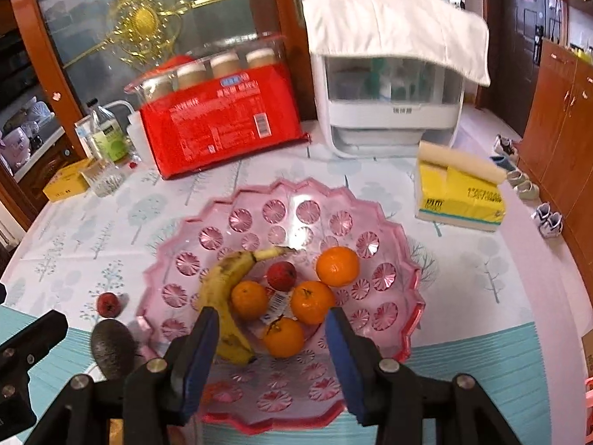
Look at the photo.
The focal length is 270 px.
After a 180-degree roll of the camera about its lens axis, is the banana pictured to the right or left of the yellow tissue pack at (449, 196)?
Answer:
right
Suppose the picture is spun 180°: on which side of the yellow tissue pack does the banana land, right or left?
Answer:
right
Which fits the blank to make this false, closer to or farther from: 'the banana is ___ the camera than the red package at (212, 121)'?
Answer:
farther from
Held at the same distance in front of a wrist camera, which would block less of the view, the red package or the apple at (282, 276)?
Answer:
the apple
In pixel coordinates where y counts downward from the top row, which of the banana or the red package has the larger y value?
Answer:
the banana
